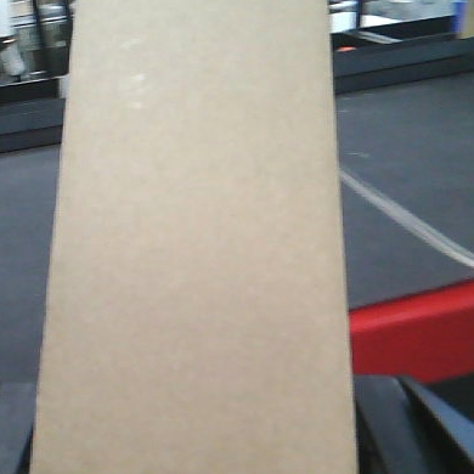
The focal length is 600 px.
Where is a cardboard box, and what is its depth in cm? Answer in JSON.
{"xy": [195, 287], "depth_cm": 8.7}
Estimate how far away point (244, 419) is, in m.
0.083
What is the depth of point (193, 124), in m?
0.092
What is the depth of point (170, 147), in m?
0.092
